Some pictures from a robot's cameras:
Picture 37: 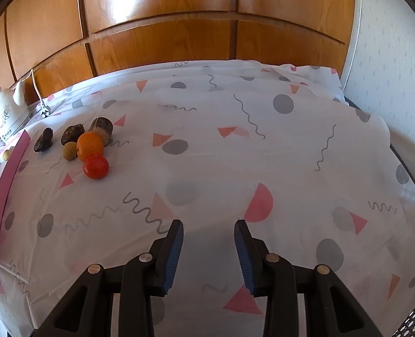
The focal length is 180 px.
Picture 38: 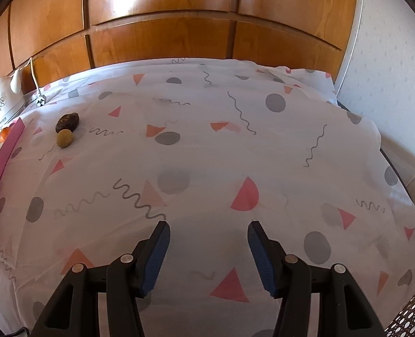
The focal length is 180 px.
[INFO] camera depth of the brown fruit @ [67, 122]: 199mm.
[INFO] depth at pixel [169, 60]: 382mm.
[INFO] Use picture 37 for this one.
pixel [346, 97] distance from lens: 398mm.
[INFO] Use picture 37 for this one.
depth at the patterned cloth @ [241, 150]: 196mm.
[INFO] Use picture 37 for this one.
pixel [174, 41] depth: 350mm.
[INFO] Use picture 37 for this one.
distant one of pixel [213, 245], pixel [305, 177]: Pixel [305, 177].
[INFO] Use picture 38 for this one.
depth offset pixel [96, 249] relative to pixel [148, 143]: -89mm.
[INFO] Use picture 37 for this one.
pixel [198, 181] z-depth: 167mm.
